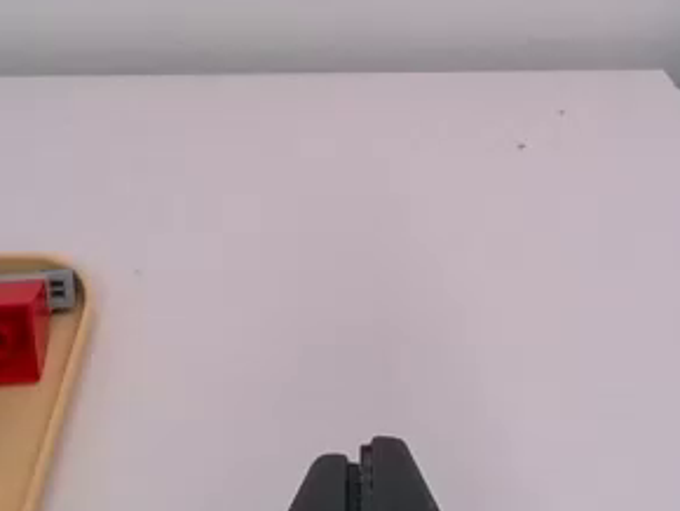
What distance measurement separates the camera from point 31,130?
50.2cm

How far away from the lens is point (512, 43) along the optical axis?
57.9 cm

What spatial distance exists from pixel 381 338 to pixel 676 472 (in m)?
0.121

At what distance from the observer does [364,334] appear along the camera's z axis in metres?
0.381

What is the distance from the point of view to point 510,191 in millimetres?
461

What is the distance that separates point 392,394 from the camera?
356 mm

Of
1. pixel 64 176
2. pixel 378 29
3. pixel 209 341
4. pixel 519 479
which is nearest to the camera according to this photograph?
pixel 519 479

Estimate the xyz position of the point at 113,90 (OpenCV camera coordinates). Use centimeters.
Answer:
(-13.4, -9.9, 53.9)

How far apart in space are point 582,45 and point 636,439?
1.050ft

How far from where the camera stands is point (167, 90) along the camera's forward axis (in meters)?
0.539

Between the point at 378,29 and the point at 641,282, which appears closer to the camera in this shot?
the point at 641,282

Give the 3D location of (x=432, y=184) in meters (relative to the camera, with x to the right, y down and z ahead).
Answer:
(0.047, -0.037, 0.464)

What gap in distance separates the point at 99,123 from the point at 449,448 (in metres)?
0.284

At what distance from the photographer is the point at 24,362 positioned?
352 millimetres

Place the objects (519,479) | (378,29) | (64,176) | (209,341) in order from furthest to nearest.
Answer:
(378,29) > (64,176) > (209,341) > (519,479)

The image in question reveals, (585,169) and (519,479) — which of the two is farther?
(585,169)

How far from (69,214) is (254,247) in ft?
0.310

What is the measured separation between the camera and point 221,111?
1.704 feet

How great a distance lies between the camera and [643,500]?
318 mm

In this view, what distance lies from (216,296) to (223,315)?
0.042 ft

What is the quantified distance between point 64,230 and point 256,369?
13.1 centimetres

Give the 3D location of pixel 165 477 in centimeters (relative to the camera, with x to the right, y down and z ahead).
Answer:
(-6.1, 7.6, 32.7)
